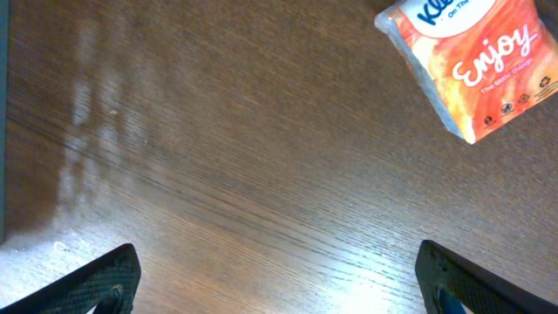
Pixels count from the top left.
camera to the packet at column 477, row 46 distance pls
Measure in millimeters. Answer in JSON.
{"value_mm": 116}
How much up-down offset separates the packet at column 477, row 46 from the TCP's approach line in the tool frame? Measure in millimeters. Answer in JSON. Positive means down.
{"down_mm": -62}
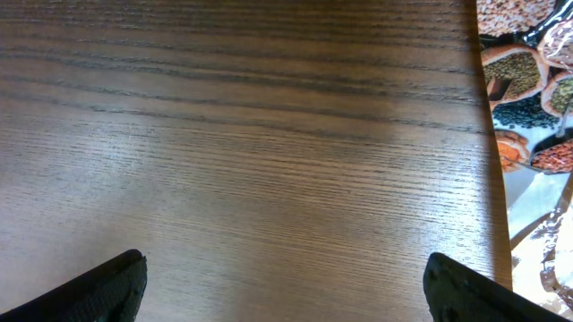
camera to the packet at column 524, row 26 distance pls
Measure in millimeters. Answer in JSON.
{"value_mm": 82}
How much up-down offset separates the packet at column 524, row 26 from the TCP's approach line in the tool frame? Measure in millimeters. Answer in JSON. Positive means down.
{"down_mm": -72}
